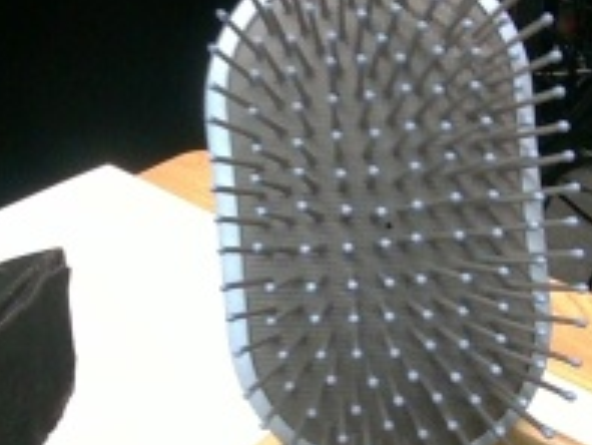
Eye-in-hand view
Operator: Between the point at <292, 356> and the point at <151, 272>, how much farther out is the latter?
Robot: The gap is 288 millimetres.
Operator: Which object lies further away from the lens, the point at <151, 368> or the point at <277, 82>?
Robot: That's the point at <151, 368>.
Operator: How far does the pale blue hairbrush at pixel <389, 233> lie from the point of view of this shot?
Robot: 127 millimetres or so.
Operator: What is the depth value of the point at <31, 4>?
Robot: Roughly 768 millimetres from the viewpoint.
